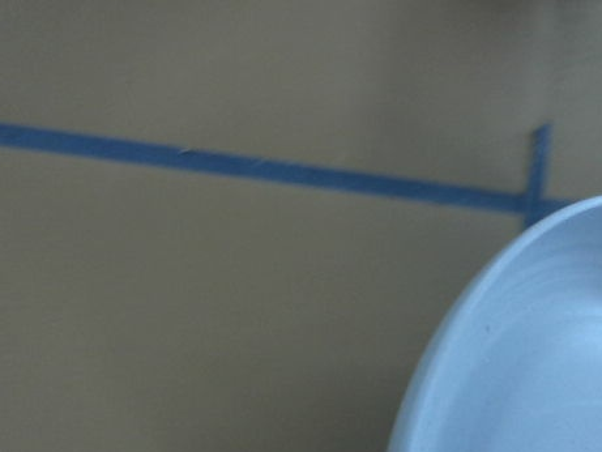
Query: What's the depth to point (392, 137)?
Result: 28.3 centimeters or so.
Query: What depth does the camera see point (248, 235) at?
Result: About 27.1 centimeters from the camera.
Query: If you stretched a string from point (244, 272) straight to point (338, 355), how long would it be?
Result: Estimated: 5.6 centimeters.
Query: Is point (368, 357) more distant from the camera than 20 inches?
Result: no
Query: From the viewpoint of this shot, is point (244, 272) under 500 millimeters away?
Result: yes
